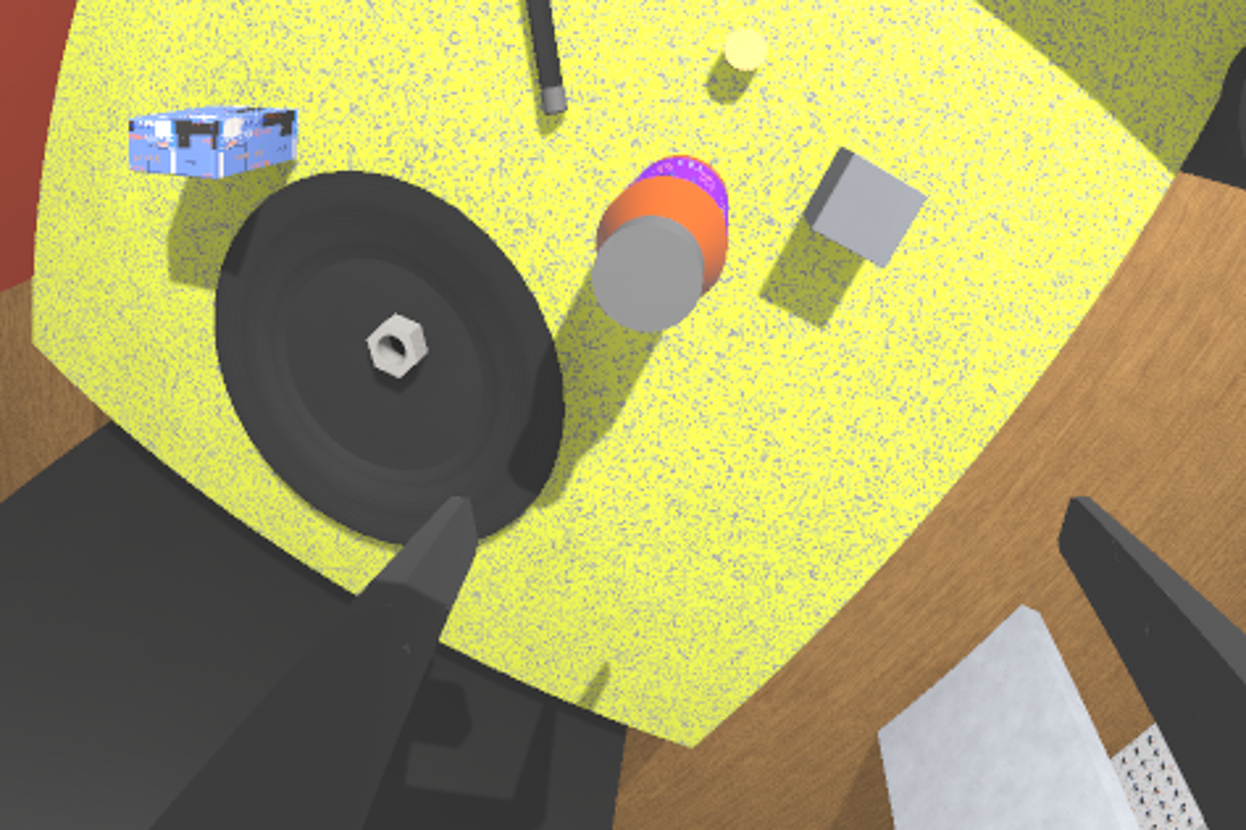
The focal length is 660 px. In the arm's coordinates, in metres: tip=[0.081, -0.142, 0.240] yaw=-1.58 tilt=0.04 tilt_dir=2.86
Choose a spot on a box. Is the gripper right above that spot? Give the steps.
Box: pixel (211, 140)
Spot straight below the gripper: (748, 236)
Error right in the image ~ -0.228 m
Error up in the image ~ 0.060 m
Image right, in the arm's axes = (cos(yaw), sin(yaw)) = (cos(-1.58), sin(-1.58)) = (-0.009, -1.000)
Image up, in the arm's axes = (-sin(yaw), cos(yaw)) = (1.000, -0.009)
Move = error right * image right + error up * image up = -0.228 * (-0.009, -1.000) + 0.060 * (1.000, -0.009) = (0.062, 0.227) m
Target = tip + move = (0.081, -0.142) + (0.062, 0.227) = (0.143, 0.085) m
Length of the move = sqrt(0.062**2 + 0.227**2) = 0.235 m
Lined up (within 0.02 m)? 0.235 >= 0.02, so no
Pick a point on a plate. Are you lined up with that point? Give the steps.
Plate: pixel (356, 413)
Spot straight below the gripper: (748, 236)
Error right in the image ~ -0.213 m
Error up in the image ~ -0.099 m
Image right, in the arm's axes = (cos(yaw), sin(yaw)) = (cos(-1.58), sin(-1.58)) = (-0.009, -1.000)
Image up, in the arm's axes = (-sin(yaw), cos(yaw)) = (1.000, -0.009)
Move = error right * image right + error up * image up = -0.213 * (-0.009, -1.000) + (-0.099) * (1.000, -0.009) = (-0.097, 0.214) m
Target = tip + move = (0.081, -0.142) + (-0.097, 0.214) = (-0.016, 0.072) m
Length of the move = sqrt((-0.097)**2 + 0.214**2) = 0.235 m
Lined up (within 0.02 m)? 0.235 >= 0.02, so no
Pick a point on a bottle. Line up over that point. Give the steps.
Bottle: pixel (655, 250)
Spot straight below the gripper: (748, 236)
Error right in the image ~ -0.028 m
Error up in the image ~ 0.023 m (as if seen from straight overhead; perspective puts the point's pixel below the landing spot)
Image right, in the arm's axes = (cos(yaw), sin(yaw)) = (cos(-1.58), sin(-1.58)) = (-0.009, -1.000)
Image up, in the arm's axes = (-sin(yaw), cos(yaw)) = (1.000, -0.009)
Move = error right * image right + error up * image up = -0.028 * (-0.009, -1.000) + 0.023 * (1.000, -0.009) = (0.023, 0.028) m
Target = tip + move = (0.081, -0.142) + (0.023, 0.028) = (0.104, -0.114) m
Length of the move = sqrt(0.023**2 + 0.028**2) = 0.036 m
Lined up already (within 0.02 m)? 0.036 >= 0.02, so no
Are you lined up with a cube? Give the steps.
Cube: pixel (863, 208)
Spot straight below the gripper: (748, 236)
Error right in the image ~ 0.044 m
Error up in the image ~ 0.020 m
Image right, in the arm's axes = (cos(yaw), sin(yaw)) = (cos(-1.58), sin(-1.58)) = (-0.009, -1.000)
Image up, in the arm's axes = (-sin(yaw), cos(yaw)) = (1.000, -0.009)
Move = error right * image right + error up * image up = 0.044 * (-0.009, -1.000) + 0.020 * (1.000, -0.009) = (0.020, -0.044) m
Target = tip + move = (0.081, -0.142) + (0.020, -0.044) = (0.101, -0.186) m
Length of the move = sqrt(0.020**2 + (-0.044)**2) = 0.048 m
Lined up (within 0.02 m)? 0.048 >= 0.02, so no
